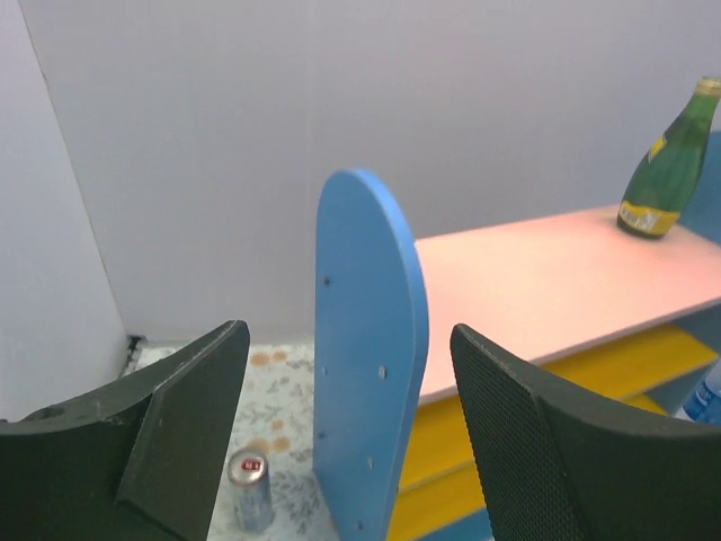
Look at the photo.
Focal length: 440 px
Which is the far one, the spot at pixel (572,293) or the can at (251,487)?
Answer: The can at (251,487)
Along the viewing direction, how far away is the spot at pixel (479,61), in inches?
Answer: 27.3 inches
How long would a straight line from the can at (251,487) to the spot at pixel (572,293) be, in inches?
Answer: 17.5 inches
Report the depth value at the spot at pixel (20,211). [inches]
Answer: 22.6 inches
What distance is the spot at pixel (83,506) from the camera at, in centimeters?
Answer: 6.2 centimeters
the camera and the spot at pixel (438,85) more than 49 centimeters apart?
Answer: Yes
